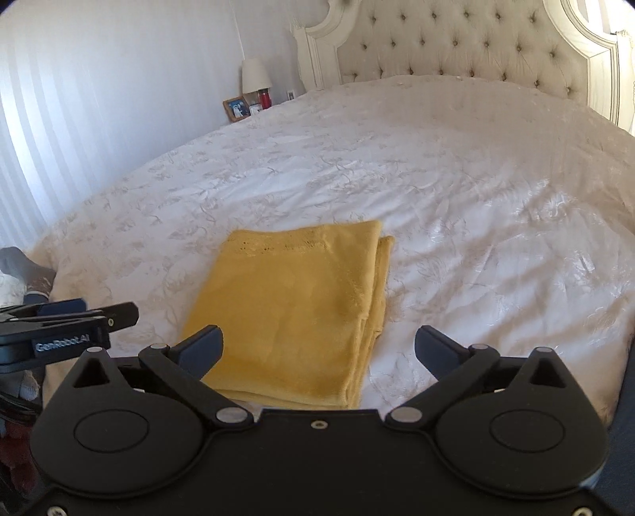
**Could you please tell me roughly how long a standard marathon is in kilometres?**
About 42.2 kilometres

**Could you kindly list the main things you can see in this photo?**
I can see a bed with a tufted headboard and a pale bedspread, a folded yellow cloth, a lamp, a small picture frame and black gripper parts.

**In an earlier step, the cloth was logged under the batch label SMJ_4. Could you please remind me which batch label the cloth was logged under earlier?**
The cloth was logged under the batch label SMJ_4.

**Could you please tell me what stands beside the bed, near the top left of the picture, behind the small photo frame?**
A small table lamp

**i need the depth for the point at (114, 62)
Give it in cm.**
102.8 centimetres

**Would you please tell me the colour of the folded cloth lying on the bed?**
The folded cloth is mustard yellow.

